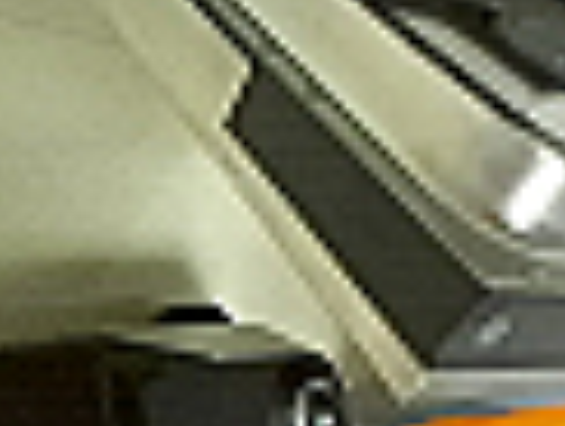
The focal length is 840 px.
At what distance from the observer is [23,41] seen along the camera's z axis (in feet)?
2.91

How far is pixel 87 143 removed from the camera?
92.9cm

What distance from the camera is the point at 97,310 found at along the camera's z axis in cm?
93.0

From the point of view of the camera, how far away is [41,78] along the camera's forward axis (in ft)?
2.94

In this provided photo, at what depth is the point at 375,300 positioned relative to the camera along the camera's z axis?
27.9 cm

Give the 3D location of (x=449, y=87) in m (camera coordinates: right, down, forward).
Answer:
(0.048, -0.036, 0.256)

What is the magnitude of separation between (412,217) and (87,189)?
28.24 inches

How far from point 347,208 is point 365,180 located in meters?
0.01

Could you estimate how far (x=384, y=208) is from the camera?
0.874 feet

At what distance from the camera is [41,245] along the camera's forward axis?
0.89 meters

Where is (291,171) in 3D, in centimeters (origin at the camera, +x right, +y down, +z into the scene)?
(0.2, -1.5, 30.6)

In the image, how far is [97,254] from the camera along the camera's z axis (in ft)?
3.06

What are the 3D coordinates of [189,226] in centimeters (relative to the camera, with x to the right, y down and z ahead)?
(-11.4, 1.7, 101.2)

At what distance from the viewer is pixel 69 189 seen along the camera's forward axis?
2.999 ft

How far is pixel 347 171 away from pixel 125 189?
0.71 m
